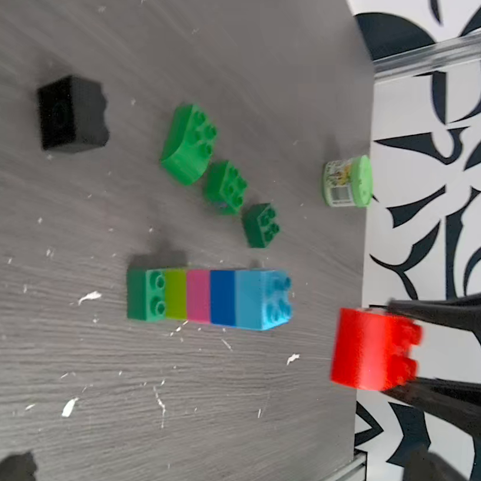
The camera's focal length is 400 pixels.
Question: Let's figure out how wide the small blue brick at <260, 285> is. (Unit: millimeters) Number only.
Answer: 34

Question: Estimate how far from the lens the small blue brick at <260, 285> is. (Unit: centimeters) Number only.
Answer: 22.6

